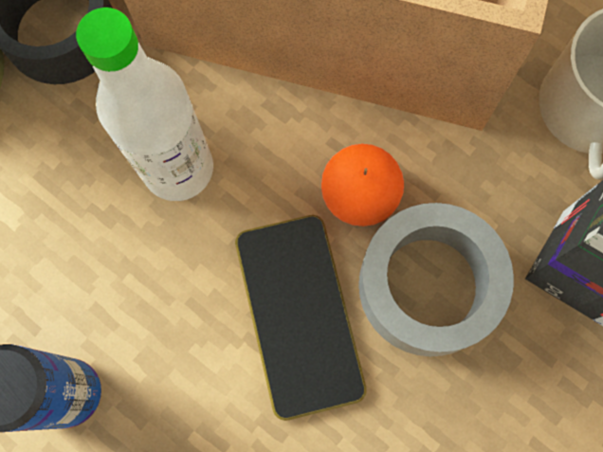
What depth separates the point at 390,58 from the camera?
22.11 inches

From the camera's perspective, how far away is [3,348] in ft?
1.543

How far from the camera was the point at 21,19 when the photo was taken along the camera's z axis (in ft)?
2.199

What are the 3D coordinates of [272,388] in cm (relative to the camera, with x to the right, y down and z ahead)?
(-2.2, 12.4, 58.4)

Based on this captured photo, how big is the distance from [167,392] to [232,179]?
0.589ft

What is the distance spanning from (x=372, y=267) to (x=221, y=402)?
158 mm

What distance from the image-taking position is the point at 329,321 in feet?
1.955

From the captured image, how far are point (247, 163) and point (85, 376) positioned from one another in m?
0.213

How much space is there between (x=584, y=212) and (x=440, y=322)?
0.143 m

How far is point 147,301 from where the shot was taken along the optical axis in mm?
610

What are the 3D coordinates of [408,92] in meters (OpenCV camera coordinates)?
(0.086, -0.107, 0.608)

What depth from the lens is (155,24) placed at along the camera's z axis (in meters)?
0.617

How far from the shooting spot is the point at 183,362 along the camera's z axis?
1.962 feet

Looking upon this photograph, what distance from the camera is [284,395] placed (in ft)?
1.913

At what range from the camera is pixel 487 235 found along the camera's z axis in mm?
570

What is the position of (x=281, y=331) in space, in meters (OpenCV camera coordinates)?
(-0.016, 0.082, 0.595)
